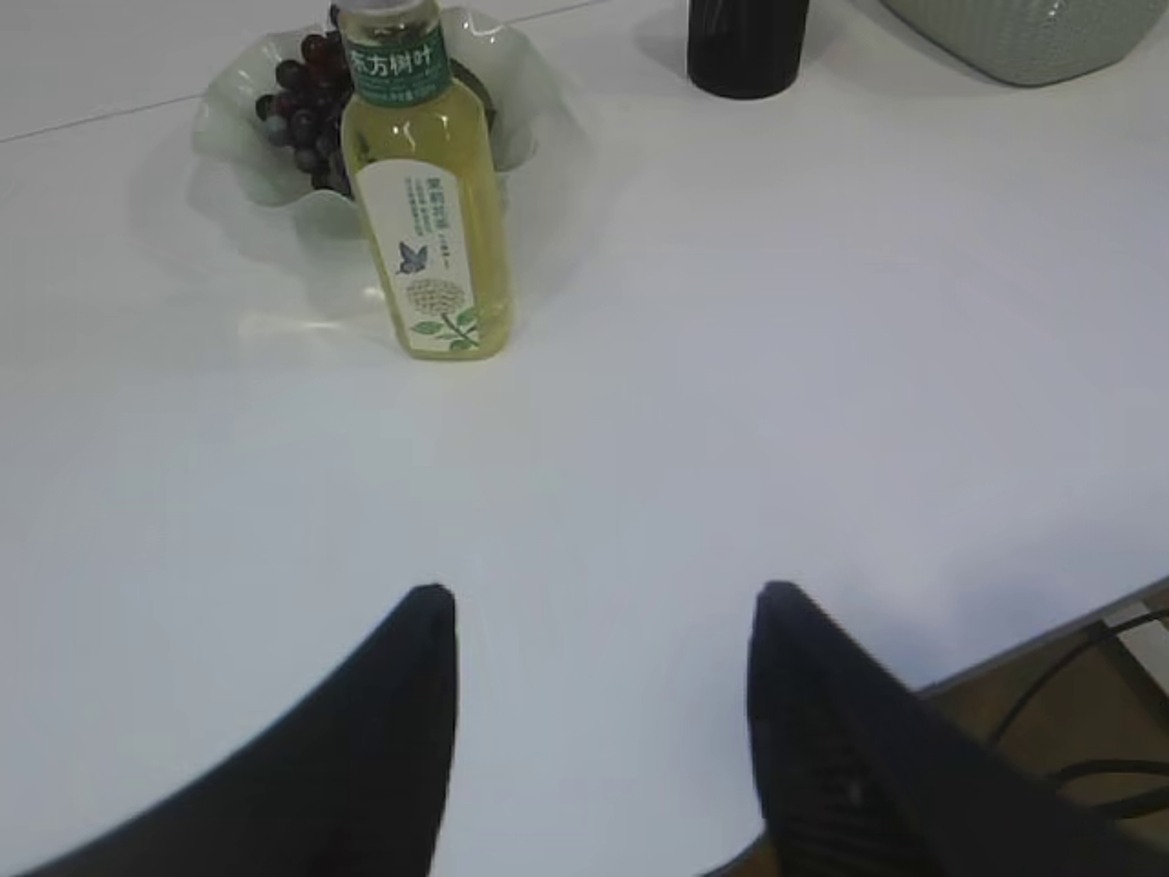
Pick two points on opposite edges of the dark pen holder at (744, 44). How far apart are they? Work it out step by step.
Physical size ≈ 7.7 cm
Edge pixels: (687, 49), (800, 49)
Apparent size = 800 - 687 = 113 px
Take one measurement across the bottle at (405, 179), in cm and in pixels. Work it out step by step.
Physical size ≈ 6.2 cm
Edge pixels: (355, 189), (492, 164)
Apparent size = √((492 - 355)² + (189 - 164)²) = 139 px
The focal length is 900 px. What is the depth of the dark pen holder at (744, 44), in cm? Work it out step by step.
Depth = focal length · physical size / apparent size = 900 · 7.7 / 113 = 61.3 cm
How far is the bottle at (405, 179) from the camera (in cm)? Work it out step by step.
Depth = focal length · physical size / apparent size = 900 · 6.2 / 139 = 40.1 cm
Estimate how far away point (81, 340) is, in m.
0.51
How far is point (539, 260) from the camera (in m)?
0.54
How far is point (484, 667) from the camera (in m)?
0.38
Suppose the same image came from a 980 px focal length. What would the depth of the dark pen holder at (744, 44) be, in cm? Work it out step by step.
Depth = focal length · physical size / apparent size = 980 · 7.7 / 113 = 66.8 cm
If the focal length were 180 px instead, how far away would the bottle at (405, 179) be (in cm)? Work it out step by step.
Depth = focal length · physical size / apparent size = 180 · 6.2 / 139 = 8.0 cm
